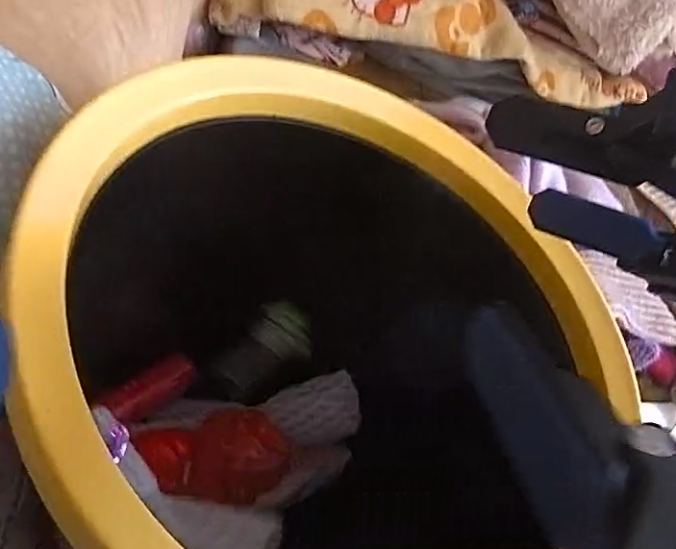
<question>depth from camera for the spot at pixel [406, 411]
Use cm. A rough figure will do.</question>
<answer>35 centimetres</answer>
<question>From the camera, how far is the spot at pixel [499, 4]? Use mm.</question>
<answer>723 millimetres</answer>
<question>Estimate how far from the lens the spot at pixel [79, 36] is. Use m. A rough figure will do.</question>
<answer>0.29 metres</answer>
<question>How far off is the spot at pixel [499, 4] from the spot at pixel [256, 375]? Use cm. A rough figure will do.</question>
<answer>61 centimetres</answer>
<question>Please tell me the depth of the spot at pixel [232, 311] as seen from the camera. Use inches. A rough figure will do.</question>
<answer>15 inches</answer>
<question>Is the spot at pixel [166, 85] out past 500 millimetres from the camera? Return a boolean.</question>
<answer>False</answer>
